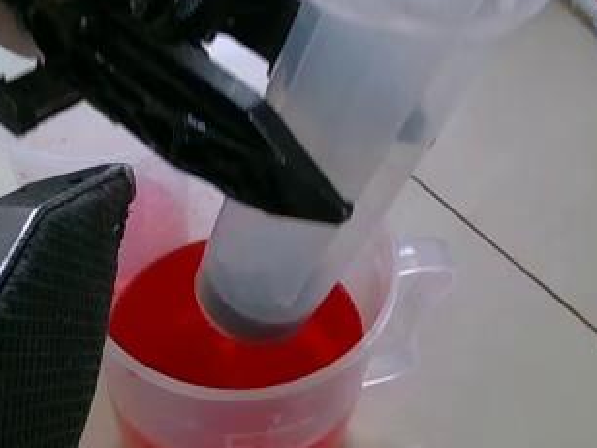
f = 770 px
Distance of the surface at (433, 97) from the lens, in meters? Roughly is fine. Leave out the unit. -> 0.16
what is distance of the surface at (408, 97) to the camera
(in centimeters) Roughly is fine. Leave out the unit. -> 16
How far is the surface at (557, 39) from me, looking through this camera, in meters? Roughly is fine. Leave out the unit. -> 0.48
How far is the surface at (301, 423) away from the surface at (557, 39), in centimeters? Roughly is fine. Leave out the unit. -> 36
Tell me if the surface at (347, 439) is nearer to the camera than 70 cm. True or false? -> True
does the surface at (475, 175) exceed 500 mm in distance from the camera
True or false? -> False
